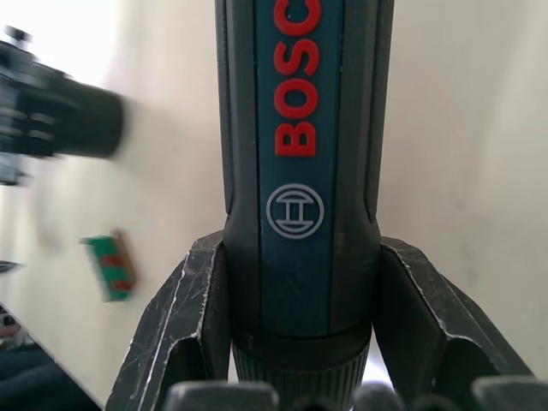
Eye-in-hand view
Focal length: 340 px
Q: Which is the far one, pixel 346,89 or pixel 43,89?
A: Pixel 43,89 is the more distant one.
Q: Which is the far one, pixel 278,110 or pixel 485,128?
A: Pixel 485,128 is the more distant one.
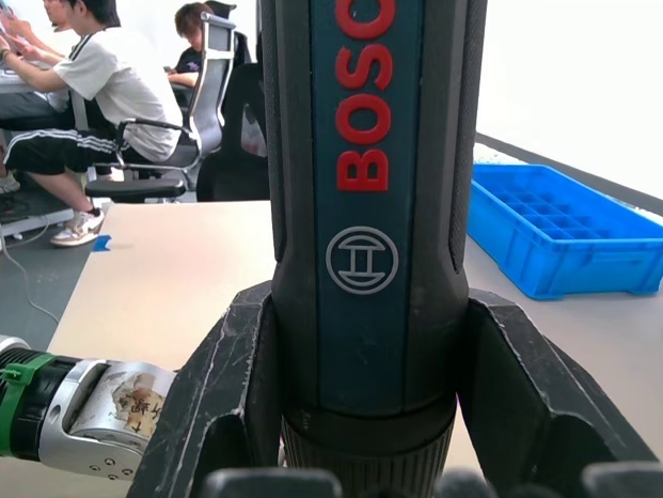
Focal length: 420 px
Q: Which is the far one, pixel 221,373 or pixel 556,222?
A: Pixel 556,222 is the more distant one.
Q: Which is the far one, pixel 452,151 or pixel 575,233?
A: Pixel 575,233 is the more distant one.
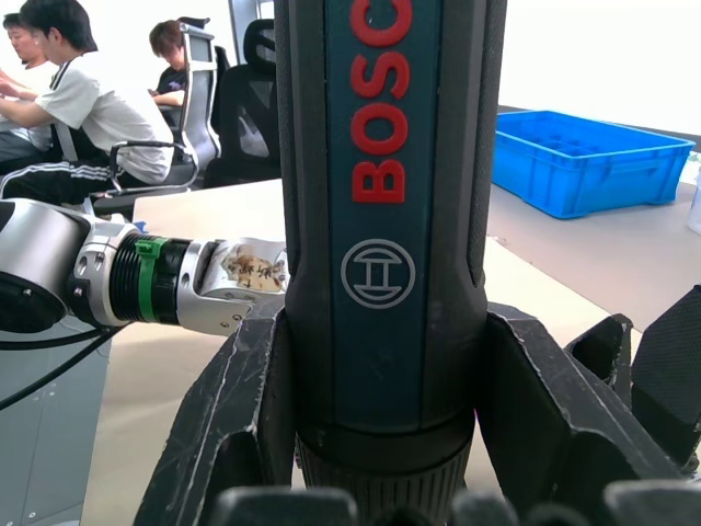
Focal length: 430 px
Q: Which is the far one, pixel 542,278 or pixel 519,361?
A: Pixel 542,278 is the more distant one.
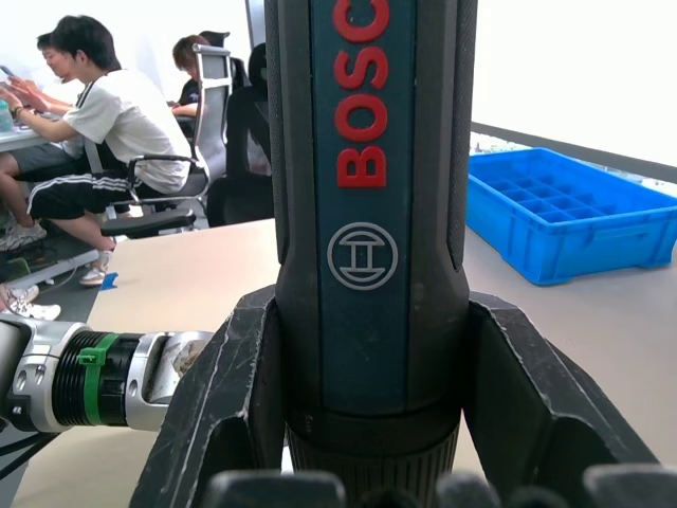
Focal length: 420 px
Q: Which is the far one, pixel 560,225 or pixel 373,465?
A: Pixel 560,225 is the more distant one.
